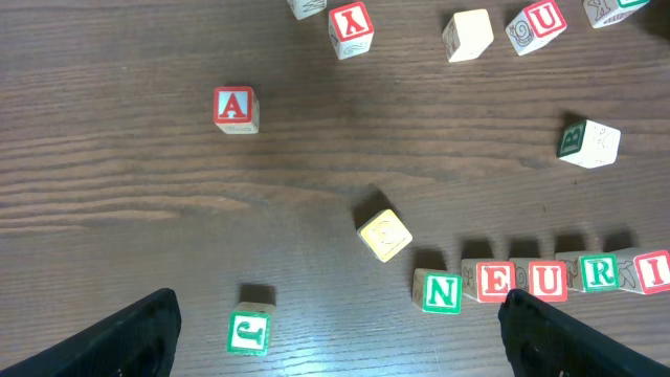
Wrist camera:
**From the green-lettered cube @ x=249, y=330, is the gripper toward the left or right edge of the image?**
right

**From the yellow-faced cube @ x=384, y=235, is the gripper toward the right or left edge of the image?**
left

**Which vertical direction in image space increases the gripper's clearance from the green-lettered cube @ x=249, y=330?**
up

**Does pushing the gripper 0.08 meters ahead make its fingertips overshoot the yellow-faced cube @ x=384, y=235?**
No

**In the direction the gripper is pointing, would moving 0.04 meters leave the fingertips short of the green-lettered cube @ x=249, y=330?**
Yes

